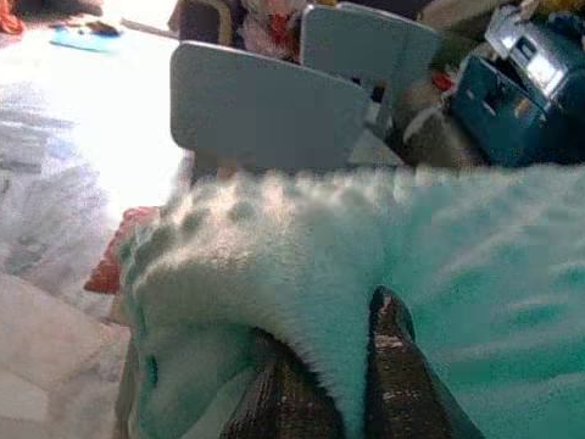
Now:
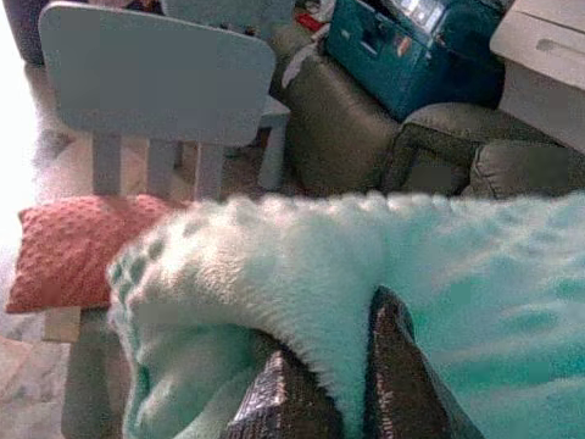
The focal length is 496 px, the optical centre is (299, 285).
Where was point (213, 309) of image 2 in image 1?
moved
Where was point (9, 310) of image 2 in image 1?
[87, 287]
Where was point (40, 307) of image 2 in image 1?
[110, 287]
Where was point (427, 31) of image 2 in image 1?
[546, 94]
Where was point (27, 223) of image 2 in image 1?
[124, 220]
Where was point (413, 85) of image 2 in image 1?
[526, 146]
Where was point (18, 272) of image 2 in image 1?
[102, 257]
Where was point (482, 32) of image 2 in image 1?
out of view
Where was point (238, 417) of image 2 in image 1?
on the gripper
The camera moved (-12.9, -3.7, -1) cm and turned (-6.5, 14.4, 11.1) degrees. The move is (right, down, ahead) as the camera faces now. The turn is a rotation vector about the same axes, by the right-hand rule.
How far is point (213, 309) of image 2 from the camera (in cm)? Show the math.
In image 1: it moved, so can't triangulate
Depth ~ 9.0 cm
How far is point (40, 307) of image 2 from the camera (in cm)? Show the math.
In image 1: (110, 287)
Lens distortion: small
Corrected for the turn = (110, 287) rotated by (6.5, -14.4, -11.1) degrees = (-53, 282)
Disparity in x = -53 - 40 = -93 px
Pixels from centre = -53 - 299 = -352 px
Depth = (focal length * move right - pixels from centre * move ahead) / disparity = (496 * (-12.9) - (-352) * (-1)) / (-93) = (-6398.4 - 352) / (-93) = -6750.4 / (-93) = 72.6 cm
